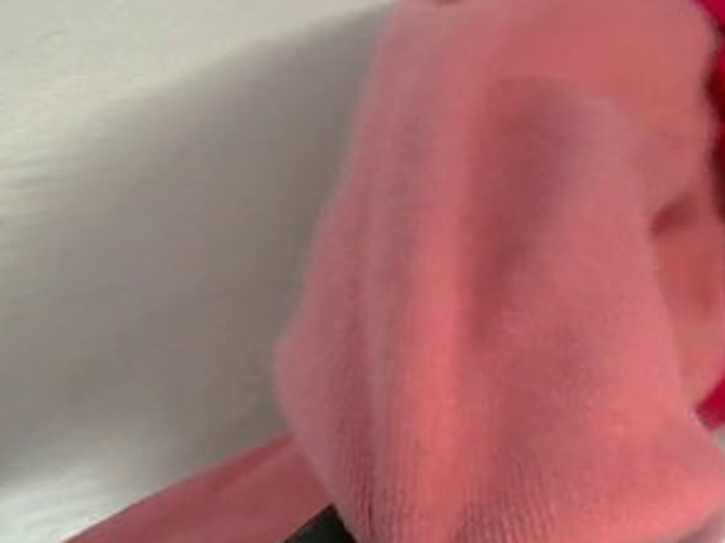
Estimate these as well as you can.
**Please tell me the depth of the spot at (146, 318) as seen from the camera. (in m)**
0.303 meters.

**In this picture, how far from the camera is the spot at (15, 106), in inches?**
11.3 inches.

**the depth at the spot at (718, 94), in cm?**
34.4 centimeters.

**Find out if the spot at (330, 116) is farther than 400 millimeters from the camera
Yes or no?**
No.

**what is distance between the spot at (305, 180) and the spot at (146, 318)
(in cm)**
7.0 centimeters.

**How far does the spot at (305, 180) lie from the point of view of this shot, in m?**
0.331 meters.

